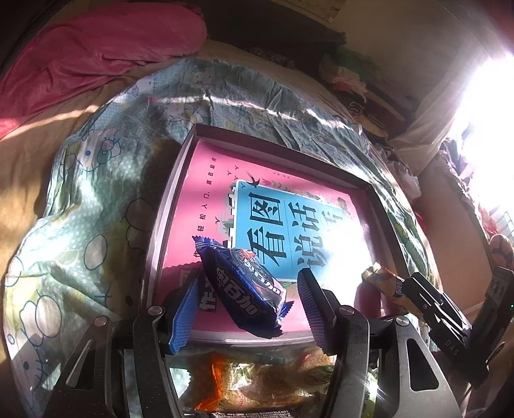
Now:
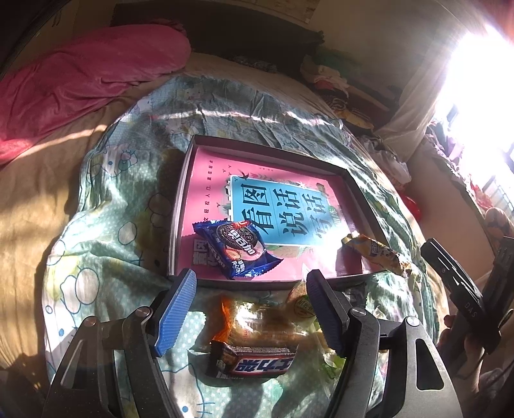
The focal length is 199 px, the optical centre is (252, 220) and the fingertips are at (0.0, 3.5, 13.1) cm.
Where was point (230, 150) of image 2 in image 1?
[239, 146]
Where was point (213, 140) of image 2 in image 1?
[219, 132]
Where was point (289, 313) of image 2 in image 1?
[298, 380]
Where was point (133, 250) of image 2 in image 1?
[99, 280]
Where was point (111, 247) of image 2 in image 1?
[71, 274]
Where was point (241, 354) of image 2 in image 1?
out of view
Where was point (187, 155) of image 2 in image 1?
[183, 148]
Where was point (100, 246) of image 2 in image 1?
[60, 270]
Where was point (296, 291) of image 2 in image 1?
[312, 360]
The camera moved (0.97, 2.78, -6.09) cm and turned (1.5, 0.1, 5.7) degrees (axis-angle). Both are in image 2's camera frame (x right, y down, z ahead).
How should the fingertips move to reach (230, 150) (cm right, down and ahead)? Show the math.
Match in image 1: (239, 146)
Lens distortion: small
With the camera's turn undone = (239, 146) rotated by (-1.5, -0.1, -5.7) degrees = (232, 154)
Parallax in y = 154 - 150 = 4 px, too small to triangulate
Depth ~ 31.3 cm
Right of the camera ~ -3.7 cm
Down from the camera ~ -11.5 cm
Offset = (right, down, depth) - fingertips = (-3.7, -11.5, 31.3) - (0.0, 3.5, 13.1) = (-3.7, -15.0, 18.2) cm
Between the fingers? no
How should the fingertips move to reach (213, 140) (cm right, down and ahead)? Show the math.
Match in image 1: (219, 132)
Lens distortion: small
With the camera's turn undone = (219, 132) rotated by (-1.5, -0.1, -5.7) degrees = (211, 142)
Parallax in x = 211 - 213 = -2 px, too small to triangulate
Depth ~ 29.5 cm
Right of the camera ~ -6.2 cm
Down from the camera ~ -12.7 cm
Offset = (right, down, depth) - fingertips = (-6.2, -12.7, 29.5) - (0.0, 3.5, 13.1) = (-6.2, -16.2, 16.4) cm
Between the fingers? no
